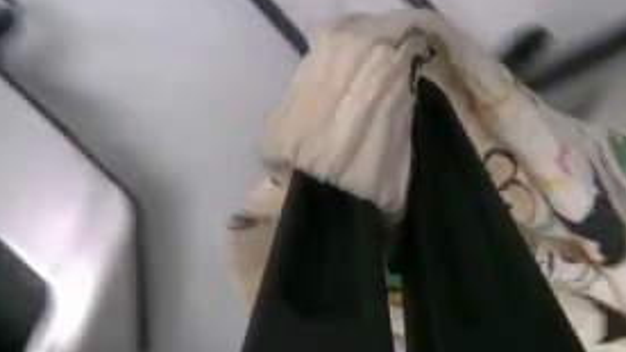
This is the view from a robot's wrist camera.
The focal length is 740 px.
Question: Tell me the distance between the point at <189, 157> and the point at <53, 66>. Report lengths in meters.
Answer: 0.183 meters

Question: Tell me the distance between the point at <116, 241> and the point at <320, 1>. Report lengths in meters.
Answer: 0.464 meters

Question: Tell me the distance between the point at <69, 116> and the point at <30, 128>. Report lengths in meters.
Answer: 0.266 meters

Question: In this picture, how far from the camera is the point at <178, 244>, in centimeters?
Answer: 84.7 centimeters

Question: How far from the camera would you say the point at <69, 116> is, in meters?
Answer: 0.826 meters

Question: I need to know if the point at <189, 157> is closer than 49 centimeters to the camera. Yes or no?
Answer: no

